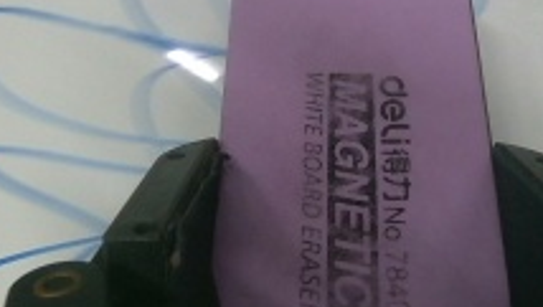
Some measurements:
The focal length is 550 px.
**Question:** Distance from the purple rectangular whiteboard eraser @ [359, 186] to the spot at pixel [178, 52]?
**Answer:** approximately 8.0 centimeters

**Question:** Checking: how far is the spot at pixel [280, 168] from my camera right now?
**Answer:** approximately 8.7 centimeters

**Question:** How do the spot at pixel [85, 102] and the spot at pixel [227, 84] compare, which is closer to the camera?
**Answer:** the spot at pixel [227, 84]

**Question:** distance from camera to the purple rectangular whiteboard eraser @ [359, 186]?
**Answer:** approximately 8.5 centimeters

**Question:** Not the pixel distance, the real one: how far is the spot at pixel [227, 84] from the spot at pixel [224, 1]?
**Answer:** approximately 6.7 centimeters

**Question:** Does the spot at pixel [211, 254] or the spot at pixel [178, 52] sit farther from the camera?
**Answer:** the spot at pixel [178, 52]

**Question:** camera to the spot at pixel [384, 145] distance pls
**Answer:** approximately 8.7 centimeters

